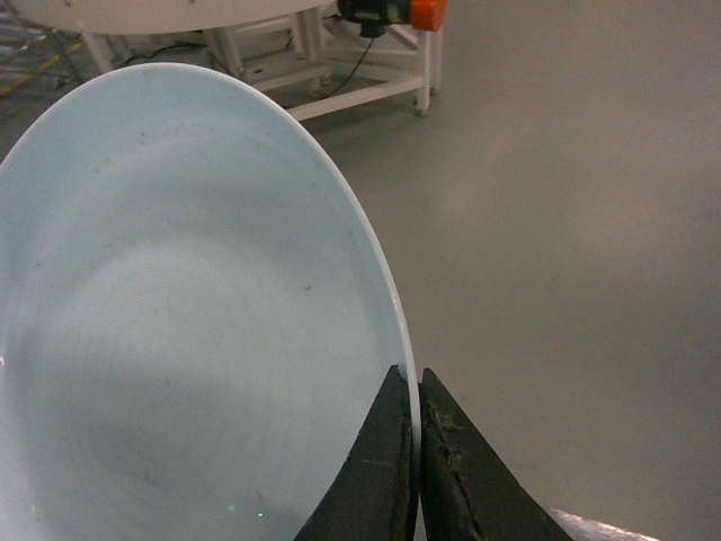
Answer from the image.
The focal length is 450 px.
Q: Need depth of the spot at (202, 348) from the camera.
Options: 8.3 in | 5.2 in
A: 5.2 in
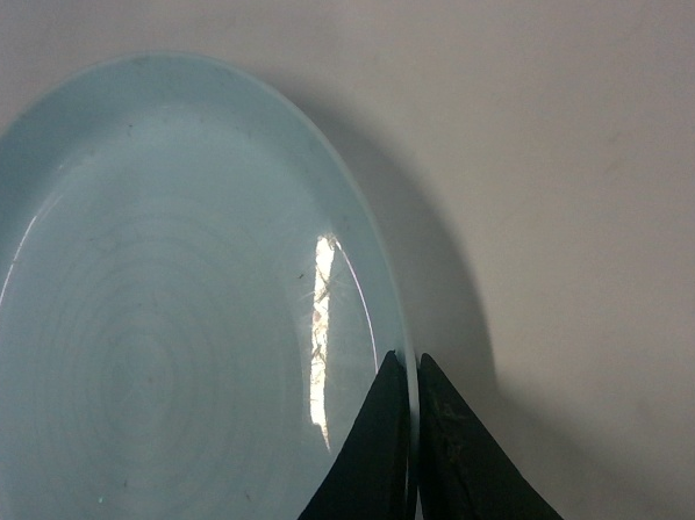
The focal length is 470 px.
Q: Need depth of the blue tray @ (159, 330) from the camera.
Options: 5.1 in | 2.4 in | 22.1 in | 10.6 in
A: 5.1 in
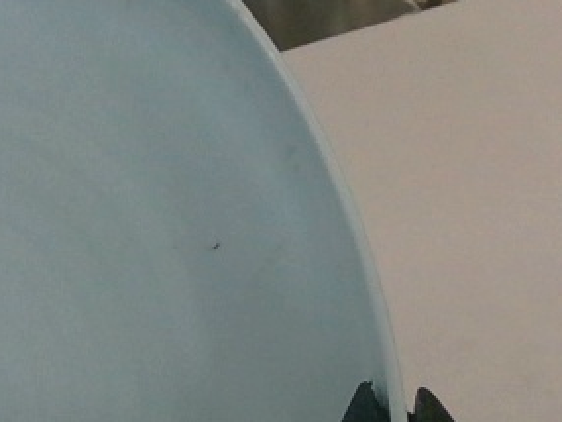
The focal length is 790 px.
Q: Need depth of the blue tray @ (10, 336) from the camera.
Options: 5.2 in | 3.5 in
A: 5.2 in
